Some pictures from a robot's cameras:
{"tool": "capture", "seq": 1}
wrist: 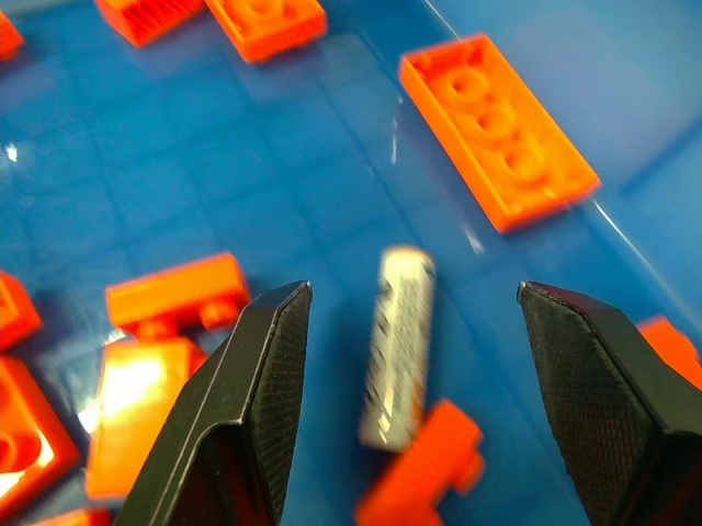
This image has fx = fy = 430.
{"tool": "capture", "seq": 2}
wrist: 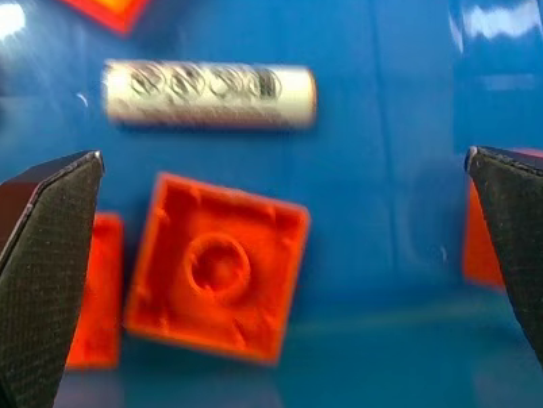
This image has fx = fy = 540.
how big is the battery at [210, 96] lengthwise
2.0in
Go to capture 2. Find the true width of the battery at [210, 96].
0.6in
